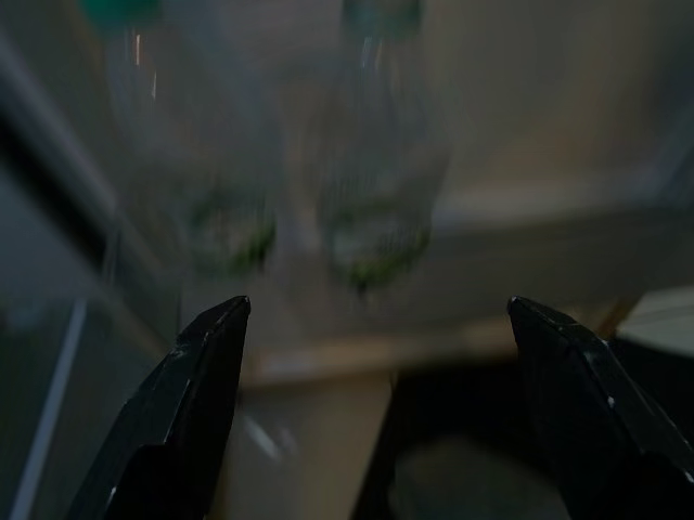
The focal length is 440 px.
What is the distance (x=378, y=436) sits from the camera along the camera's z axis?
0.545 m

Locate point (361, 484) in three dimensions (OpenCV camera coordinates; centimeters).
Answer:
(1.5, 26.8, 51.4)

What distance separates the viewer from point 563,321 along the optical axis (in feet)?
0.294

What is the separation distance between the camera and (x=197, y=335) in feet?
0.279

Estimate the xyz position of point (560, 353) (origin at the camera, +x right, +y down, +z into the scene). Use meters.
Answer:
(0.041, 0.018, 0.083)

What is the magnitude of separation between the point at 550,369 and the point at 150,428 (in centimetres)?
7.5

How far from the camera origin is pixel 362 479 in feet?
1.699

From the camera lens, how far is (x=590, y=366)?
0.248ft

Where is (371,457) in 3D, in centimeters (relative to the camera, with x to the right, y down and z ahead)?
(2.7, 24.3, 53.1)

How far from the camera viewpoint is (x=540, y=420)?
93 millimetres

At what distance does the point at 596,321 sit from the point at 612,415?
545mm

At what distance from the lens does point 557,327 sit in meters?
0.087

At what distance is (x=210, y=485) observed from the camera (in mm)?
79

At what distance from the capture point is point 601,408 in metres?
0.070

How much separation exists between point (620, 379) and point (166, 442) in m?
0.074
